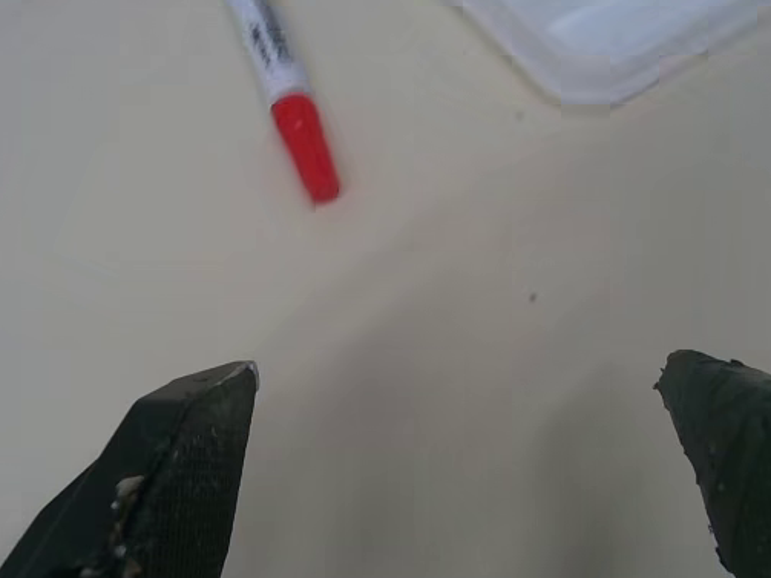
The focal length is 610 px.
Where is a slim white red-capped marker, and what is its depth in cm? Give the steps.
Pixel: (279, 71)
Opposite edges: (260, 85), (303, 68)
Apparent size = √((303 - 260)² + (85 - 68)²) = 46 px
Actual size ≈ 1.4 cm
Distance = focal length × actual size / apparent size = 610 × 1.4 / 46 = 18.6 cm
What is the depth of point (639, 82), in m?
0.18
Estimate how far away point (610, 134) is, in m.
0.17
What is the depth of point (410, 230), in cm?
16.7
